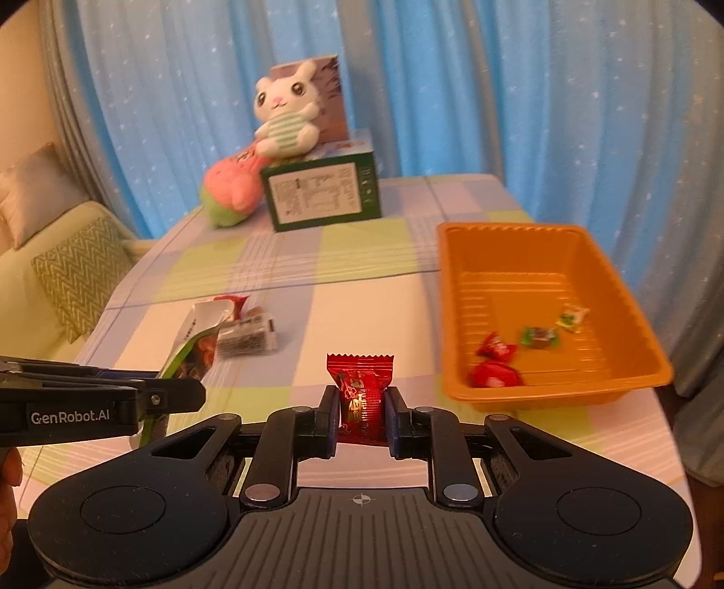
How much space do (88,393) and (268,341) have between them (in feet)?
0.98

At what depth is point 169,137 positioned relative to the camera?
3.200ft

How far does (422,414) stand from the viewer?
0.10m

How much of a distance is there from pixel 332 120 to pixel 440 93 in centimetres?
33.7

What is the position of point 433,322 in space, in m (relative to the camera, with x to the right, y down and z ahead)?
(0.085, 0.010, 0.395)

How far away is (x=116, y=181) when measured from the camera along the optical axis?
1152 mm

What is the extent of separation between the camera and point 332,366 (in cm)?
15.0

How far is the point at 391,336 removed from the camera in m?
0.39

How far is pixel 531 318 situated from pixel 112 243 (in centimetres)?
146.3

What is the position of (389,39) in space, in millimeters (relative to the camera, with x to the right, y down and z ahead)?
(66, -644, 603)

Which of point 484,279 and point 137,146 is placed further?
point 137,146

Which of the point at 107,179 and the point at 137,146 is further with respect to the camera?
the point at 107,179

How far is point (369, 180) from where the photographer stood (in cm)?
56.0

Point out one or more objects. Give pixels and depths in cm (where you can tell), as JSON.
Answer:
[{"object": "red wrapped candy", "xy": [360, 394], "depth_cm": 14.0}, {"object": "orange tray", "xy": [457, 290]}]

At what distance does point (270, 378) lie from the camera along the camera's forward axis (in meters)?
0.36

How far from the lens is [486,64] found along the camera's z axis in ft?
1.82

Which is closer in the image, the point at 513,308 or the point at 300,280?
the point at 513,308

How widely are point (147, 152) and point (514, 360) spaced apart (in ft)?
4.69
